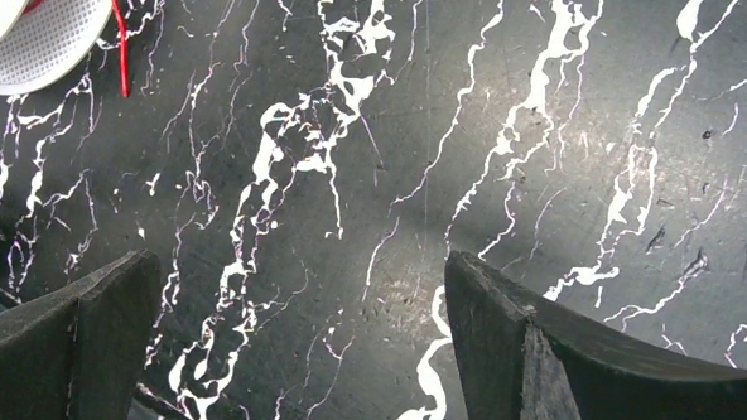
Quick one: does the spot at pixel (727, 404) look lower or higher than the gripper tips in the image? lower
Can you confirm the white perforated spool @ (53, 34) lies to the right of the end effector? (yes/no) no
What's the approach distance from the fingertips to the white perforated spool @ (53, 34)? 0.258 meters
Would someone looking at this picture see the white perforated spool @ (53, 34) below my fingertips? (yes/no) no
